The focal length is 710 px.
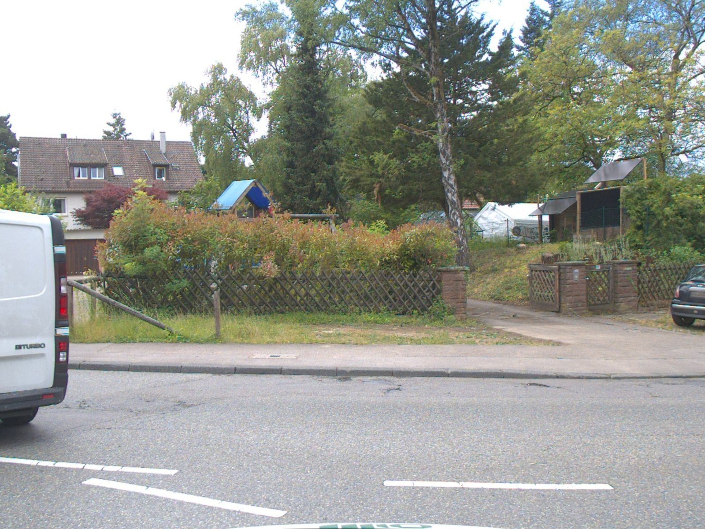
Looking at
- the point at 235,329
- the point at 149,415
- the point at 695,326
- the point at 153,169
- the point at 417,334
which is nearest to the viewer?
the point at 149,415

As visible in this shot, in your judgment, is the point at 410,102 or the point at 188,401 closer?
the point at 188,401

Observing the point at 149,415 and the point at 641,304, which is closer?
the point at 149,415

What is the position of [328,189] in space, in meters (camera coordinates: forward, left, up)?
(38.52, 1.27, 3.88)

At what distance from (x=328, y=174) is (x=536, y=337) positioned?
80.4ft

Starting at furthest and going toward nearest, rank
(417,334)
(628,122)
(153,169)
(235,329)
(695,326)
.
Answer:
1. (153,169)
2. (628,122)
3. (695,326)
4. (417,334)
5. (235,329)

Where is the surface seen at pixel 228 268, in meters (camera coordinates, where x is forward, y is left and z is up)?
(15.37, 2.68, -0.08)

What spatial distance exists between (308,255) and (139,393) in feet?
22.9

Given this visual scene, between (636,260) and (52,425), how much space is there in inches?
599

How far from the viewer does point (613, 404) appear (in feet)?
26.5

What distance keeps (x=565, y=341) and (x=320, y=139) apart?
88.4 feet

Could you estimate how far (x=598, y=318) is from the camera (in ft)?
54.5

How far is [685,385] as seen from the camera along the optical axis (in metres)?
9.64

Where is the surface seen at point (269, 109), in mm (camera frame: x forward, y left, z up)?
(42527, 4982, 8856)

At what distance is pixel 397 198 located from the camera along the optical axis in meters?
27.6

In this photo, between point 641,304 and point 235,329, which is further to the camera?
point 641,304

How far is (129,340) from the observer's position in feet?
40.5

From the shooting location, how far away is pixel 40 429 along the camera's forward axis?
21.1 feet

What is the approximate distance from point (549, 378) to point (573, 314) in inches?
305

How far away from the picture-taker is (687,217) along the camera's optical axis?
21.6 metres

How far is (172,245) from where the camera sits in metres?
14.5

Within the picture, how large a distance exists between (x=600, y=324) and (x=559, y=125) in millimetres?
16430

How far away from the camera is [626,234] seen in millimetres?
23528
